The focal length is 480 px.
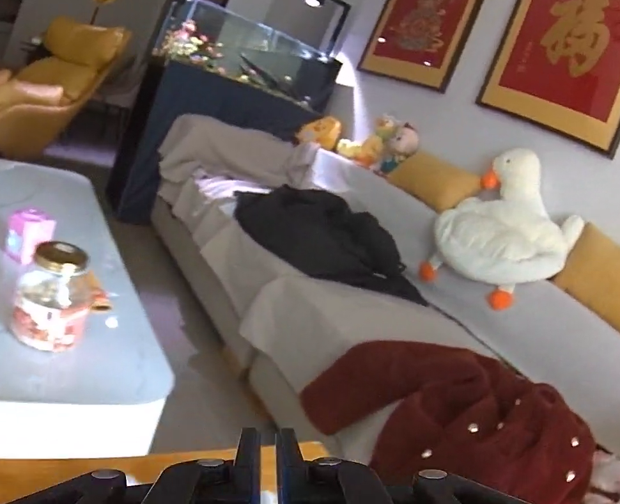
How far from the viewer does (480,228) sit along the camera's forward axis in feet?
5.128

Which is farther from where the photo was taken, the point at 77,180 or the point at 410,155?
the point at 410,155

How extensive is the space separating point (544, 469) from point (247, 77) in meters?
2.354

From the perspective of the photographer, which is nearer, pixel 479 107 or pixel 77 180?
pixel 77 180

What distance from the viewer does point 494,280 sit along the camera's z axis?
1460 millimetres

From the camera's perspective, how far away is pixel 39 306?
59.9 cm

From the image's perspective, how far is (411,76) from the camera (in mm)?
2309

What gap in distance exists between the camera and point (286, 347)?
1.257m

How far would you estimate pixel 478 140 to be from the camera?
6.356ft

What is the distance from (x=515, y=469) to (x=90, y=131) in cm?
444.5

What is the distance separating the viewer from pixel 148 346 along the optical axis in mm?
764

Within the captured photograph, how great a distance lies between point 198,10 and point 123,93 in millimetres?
2422

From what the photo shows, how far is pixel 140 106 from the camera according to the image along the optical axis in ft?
7.906

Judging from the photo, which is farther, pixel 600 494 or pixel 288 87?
pixel 288 87

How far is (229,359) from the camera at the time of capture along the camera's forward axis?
155.3cm

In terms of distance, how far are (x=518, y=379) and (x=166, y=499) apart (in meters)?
1.116

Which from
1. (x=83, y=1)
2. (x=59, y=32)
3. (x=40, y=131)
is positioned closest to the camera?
(x=40, y=131)

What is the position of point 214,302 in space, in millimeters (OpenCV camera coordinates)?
(-337, 175, 1666)

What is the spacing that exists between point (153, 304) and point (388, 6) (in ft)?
6.923

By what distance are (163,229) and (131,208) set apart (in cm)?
29.7

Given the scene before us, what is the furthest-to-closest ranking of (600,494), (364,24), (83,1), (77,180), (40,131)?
(83,1)
(364,24)
(40,131)
(77,180)
(600,494)

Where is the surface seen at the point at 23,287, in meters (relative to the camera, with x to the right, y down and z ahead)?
(-0.415, 0.040, 0.608)

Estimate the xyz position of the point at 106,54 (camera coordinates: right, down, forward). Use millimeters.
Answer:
(-1010, -1059, 2175)
